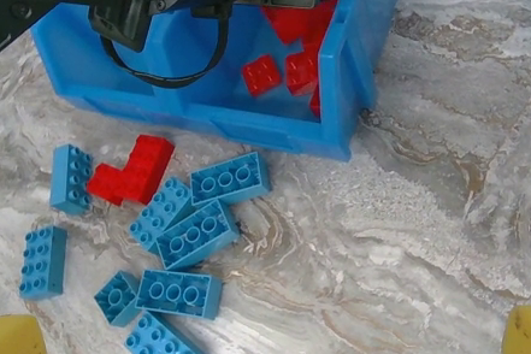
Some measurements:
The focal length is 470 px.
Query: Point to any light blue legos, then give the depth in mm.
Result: x=184, y=232, 397 millimetres
